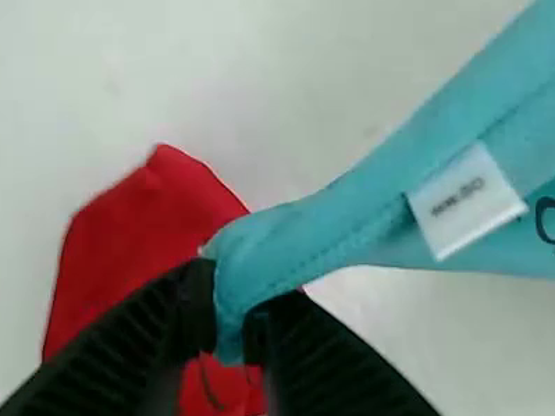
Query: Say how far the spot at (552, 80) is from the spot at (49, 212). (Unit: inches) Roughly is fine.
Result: 14 inches
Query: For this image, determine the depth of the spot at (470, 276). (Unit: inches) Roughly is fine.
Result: 12 inches
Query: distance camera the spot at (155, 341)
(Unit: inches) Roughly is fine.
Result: 4 inches
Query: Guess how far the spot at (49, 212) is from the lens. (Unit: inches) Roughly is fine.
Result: 16 inches
